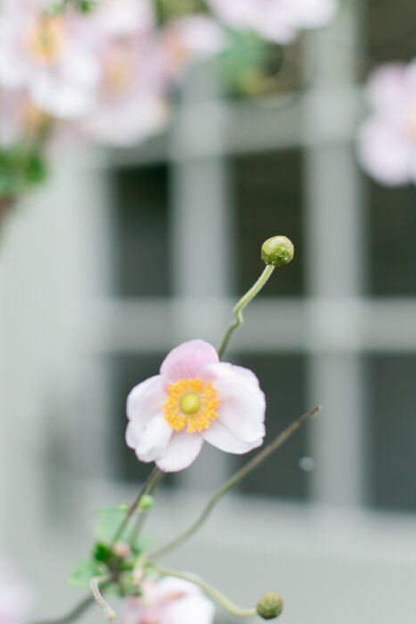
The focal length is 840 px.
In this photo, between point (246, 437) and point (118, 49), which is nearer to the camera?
point (246, 437)

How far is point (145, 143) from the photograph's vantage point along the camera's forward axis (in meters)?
1.71

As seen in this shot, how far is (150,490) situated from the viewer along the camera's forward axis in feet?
0.77

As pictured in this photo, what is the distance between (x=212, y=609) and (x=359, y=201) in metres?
1.30

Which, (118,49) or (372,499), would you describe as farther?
(372,499)

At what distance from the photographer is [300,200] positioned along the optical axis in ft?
5.15

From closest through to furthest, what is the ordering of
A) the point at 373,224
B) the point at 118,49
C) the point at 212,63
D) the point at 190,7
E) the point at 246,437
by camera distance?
the point at 246,437
the point at 118,49
the point at 190,7
the point at 212,63
the point at 373,224

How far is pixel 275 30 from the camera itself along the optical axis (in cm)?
53

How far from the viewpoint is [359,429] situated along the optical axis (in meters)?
1.53

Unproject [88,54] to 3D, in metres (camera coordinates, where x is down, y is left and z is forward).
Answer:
(-0.13, 0.06, 0.43)

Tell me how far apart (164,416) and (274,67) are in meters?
1.37

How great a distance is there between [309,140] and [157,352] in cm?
54

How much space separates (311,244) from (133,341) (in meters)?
0.44

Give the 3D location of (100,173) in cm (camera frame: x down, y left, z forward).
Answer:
(-29, 22, 174)

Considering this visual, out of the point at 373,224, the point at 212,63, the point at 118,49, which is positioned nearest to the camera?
the point at 118,49

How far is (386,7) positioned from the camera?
1.44 metres

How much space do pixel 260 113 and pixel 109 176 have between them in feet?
1.19

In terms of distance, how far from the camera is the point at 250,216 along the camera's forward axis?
1.63 meters

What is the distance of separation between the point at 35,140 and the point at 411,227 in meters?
1.05

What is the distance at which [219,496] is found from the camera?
0.23 m

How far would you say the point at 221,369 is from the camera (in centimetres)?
20

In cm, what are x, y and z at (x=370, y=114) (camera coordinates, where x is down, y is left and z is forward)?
(-34, -28, 143)

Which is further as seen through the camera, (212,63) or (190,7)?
(212,63)
